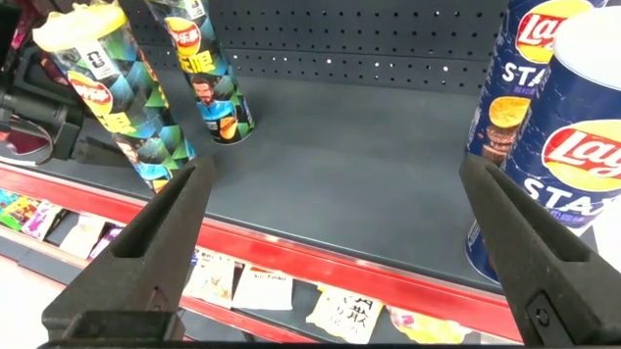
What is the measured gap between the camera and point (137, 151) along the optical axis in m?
0.323

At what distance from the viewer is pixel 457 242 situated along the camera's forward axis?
1.004ft

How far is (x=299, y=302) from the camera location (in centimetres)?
70.2

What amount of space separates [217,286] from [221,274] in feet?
0.096

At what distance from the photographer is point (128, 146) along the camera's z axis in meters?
0.318

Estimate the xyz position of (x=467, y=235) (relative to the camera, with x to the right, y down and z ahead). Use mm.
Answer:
(150, 59, 306)

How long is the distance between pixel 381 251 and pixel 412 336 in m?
0.406

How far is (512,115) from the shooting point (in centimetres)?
29.6

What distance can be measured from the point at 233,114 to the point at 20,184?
366 mm

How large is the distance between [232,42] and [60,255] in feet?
2.686

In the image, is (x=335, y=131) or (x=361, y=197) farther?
(x=335, y=131)

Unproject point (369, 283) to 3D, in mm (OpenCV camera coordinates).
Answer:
(57, 107, 312)

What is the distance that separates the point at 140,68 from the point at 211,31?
9.5 cm

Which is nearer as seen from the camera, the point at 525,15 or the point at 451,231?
the point at 525,15

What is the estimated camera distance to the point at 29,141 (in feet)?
1.595

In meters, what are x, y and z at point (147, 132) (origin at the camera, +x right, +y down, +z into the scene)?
(-0.161, -0.041, 0.315)

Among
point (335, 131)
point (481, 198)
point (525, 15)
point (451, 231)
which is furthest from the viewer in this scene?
point (335, 131)

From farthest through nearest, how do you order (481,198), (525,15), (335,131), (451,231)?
(335,131) → (451,231) → (525,15) → (481,198)

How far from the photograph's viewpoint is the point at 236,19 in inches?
20.17

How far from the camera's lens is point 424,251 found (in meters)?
0.304

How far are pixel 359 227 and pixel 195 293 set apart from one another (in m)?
0.567

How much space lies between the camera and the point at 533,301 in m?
0.087

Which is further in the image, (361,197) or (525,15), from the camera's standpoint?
(361,197)
